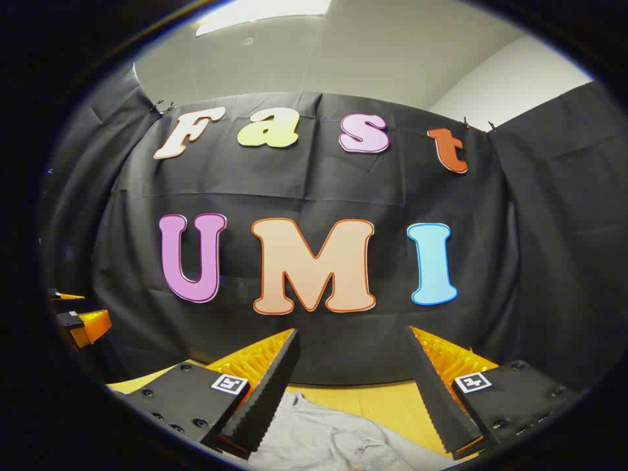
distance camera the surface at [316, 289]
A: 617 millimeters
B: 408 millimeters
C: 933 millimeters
A: 617 millimeters

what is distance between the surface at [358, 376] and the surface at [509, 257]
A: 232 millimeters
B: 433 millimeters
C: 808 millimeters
C: 808 millimeters

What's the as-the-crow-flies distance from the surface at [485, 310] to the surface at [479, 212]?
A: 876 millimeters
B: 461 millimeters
B: 461 millimeters

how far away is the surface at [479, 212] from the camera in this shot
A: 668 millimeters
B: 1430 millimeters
A: 668 millimeters

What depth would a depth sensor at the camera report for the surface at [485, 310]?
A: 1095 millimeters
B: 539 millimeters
B: 539 millimeters

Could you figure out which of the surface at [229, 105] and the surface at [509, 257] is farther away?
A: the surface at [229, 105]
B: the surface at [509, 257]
A: the surface at [229, 105]

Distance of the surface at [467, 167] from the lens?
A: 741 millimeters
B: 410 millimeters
A: 741 millimeters

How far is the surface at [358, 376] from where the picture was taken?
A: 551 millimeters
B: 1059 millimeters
A: 551 millimeters

